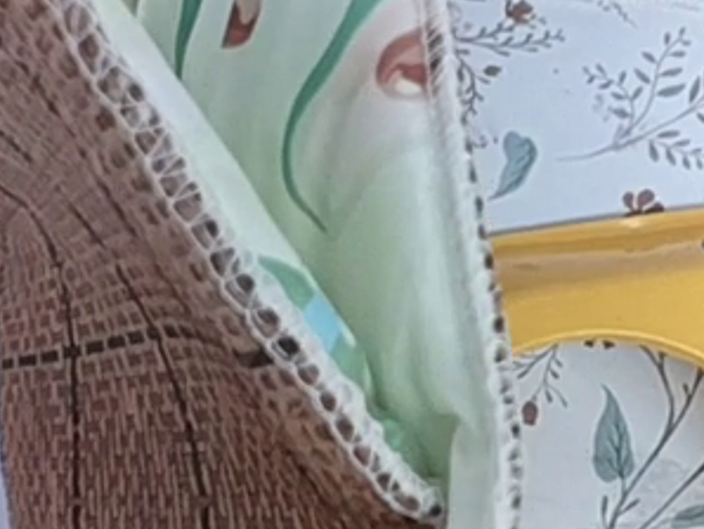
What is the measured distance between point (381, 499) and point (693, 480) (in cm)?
20.6

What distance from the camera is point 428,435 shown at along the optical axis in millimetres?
86

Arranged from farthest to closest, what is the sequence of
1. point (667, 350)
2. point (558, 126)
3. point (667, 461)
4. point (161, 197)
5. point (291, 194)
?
1. point (558, 126)
2. point (667, 461)
3. point (667, 350)
4. point (291, 194)
5. point (161, 197)

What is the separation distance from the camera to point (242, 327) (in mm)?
85

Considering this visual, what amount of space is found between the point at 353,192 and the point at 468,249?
0.068 feet

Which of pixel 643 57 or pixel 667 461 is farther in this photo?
pixel 643 57

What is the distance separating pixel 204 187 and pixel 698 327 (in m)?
0.184

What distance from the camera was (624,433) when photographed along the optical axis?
10.17 inches

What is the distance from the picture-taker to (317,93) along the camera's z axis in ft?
0.372

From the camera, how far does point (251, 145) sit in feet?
0.418

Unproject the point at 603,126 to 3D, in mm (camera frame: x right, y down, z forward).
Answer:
(94, -51, 287)

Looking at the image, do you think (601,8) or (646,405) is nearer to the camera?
(646,405)

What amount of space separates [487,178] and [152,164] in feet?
0.708

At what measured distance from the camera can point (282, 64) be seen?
0.124 m

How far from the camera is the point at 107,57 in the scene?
77 mm

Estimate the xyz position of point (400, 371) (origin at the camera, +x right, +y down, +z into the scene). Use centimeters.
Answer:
(0.5, 1.2, 8.9)

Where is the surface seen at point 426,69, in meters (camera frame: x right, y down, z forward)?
(0.009, -0.024, 0.098)

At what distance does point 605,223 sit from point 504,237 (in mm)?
38

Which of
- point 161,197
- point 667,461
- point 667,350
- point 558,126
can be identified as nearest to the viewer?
point 161,197

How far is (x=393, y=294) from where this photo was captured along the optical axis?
0.091m

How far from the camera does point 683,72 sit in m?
0.292

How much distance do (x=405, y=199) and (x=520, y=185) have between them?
198 millimetres
